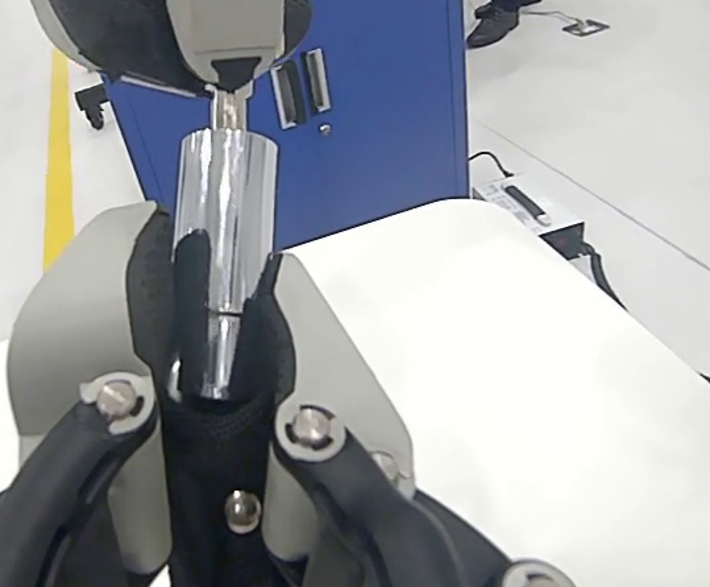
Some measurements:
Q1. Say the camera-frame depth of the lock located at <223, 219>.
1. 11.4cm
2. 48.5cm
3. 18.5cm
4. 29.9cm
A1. 1

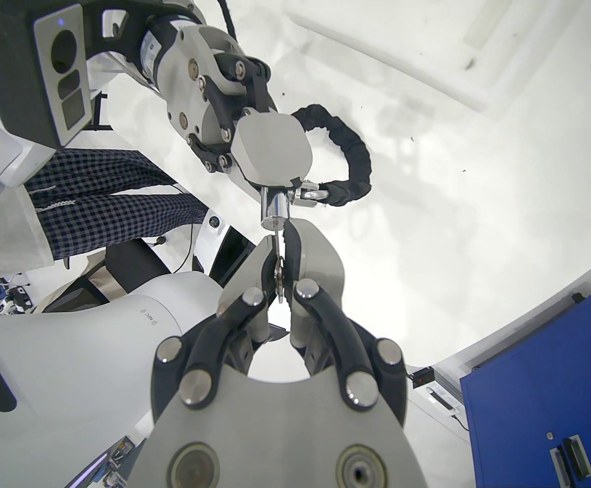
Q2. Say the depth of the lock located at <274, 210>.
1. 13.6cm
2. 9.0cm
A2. 1

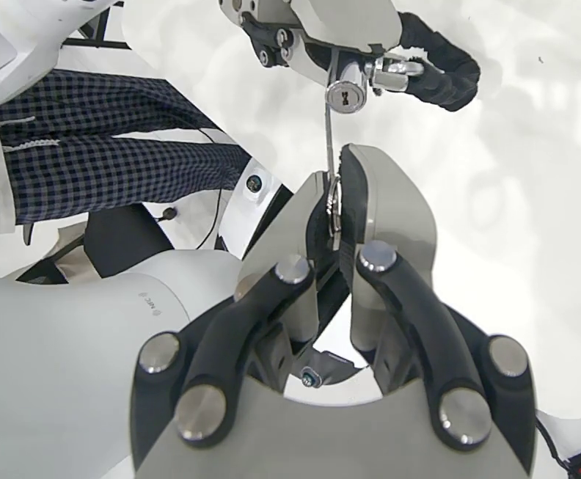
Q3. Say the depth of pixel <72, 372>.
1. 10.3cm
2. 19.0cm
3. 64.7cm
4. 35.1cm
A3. 4

